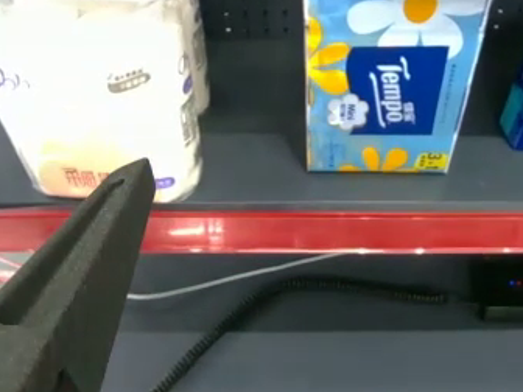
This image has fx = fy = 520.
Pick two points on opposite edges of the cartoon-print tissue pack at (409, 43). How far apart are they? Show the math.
Real size ≈ 13.1 cm
Edge pixels: (305, 43), (480, 43)
Size in pixels = 480 − 305 = 175 px
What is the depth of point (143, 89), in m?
0.385
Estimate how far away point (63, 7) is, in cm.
40.5
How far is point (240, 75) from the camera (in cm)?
59.1
